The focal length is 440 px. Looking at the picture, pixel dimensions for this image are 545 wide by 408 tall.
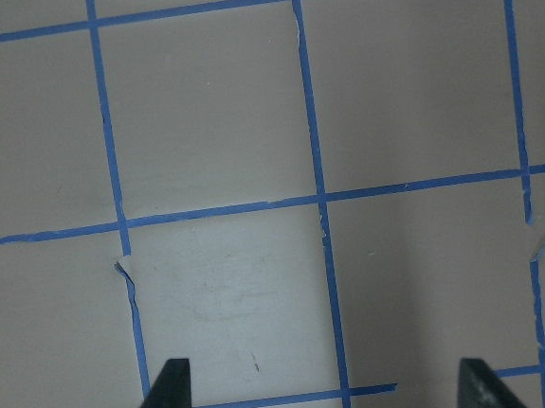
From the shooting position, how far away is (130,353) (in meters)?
0.54

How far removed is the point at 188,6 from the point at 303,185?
0.815 ft

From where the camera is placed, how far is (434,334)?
20.47 inches

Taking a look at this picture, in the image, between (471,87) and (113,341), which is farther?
(113,341)

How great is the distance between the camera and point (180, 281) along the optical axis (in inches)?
20.96

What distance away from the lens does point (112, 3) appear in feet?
1.71

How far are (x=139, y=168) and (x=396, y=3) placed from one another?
1.172 feet

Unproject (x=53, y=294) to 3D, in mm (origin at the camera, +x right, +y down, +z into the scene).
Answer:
(-266, 111, 541)

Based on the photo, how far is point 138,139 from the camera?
1.729 ft

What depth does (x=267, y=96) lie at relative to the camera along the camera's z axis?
20.33 inches

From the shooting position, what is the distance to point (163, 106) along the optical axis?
52.4 cm

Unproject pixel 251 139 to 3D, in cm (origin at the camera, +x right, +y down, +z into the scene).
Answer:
(-2.4, -7.6, 51.9)

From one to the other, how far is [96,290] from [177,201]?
5.82 inches

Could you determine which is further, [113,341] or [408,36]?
[113,341]

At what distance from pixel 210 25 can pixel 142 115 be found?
0.437 feet

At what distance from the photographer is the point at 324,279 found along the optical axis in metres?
0.52

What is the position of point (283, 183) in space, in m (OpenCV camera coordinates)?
(0.014, -0.025, 0.520)

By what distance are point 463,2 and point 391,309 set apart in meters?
0.37

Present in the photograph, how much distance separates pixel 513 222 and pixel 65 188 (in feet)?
1.75

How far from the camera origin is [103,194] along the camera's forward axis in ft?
1.75
